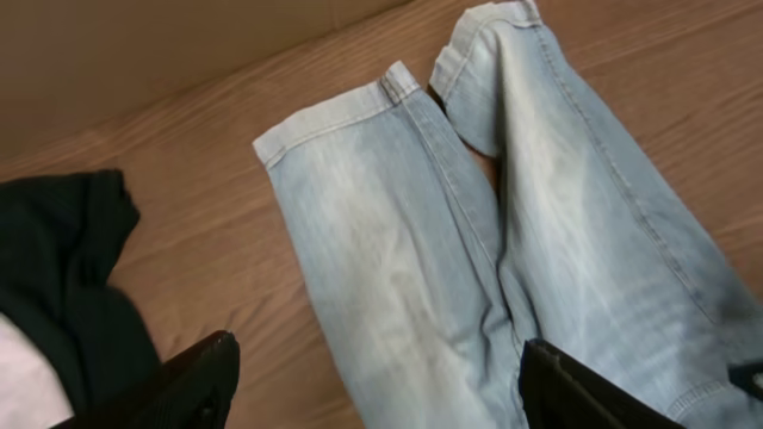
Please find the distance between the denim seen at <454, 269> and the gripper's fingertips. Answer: Looks like 31.5 cm.
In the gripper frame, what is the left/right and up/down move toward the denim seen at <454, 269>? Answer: It's 7.4 cm to the right and 15.4 cm down in the gripper's frame.
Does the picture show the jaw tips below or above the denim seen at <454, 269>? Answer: In the picture, the jaw tips are below the denim seen at <454, 269>.
